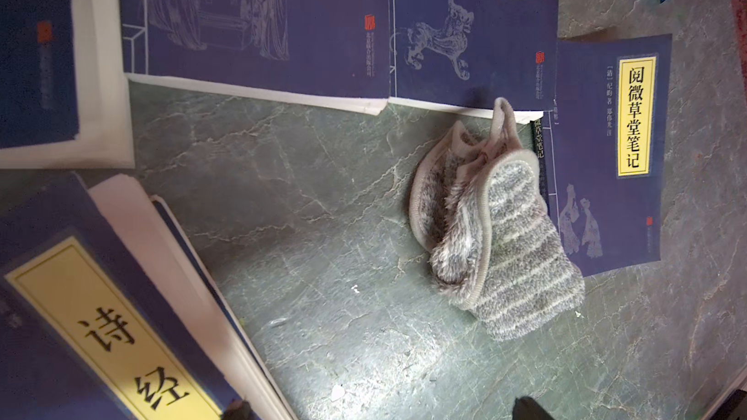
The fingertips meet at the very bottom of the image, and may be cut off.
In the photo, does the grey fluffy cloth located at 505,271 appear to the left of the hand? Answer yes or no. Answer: no
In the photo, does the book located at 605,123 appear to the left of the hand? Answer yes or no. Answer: no
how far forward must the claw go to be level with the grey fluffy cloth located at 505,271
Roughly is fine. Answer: 10 centimeters
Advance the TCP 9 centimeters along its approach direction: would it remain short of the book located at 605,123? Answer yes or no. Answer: yes
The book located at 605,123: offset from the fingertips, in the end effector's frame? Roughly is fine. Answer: right 19 centimeters, up 5 centimeters and forward 22 centimeters
